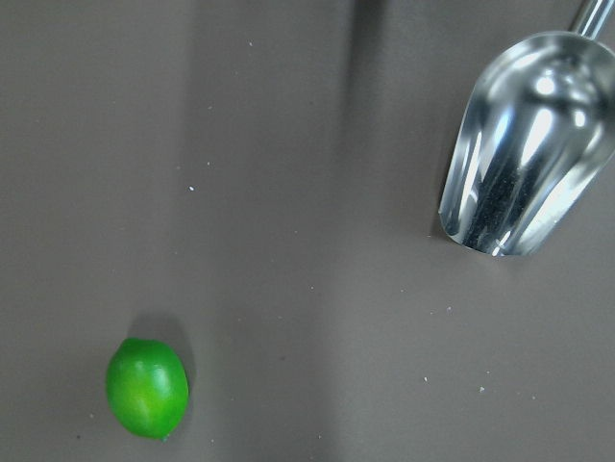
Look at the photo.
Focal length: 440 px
The width across the green lemon at (146,374) works out to 2.2 in.
As the crow flies, the metal scoop at (536,134) to the green lemon at (146,374) is 12.2 in.
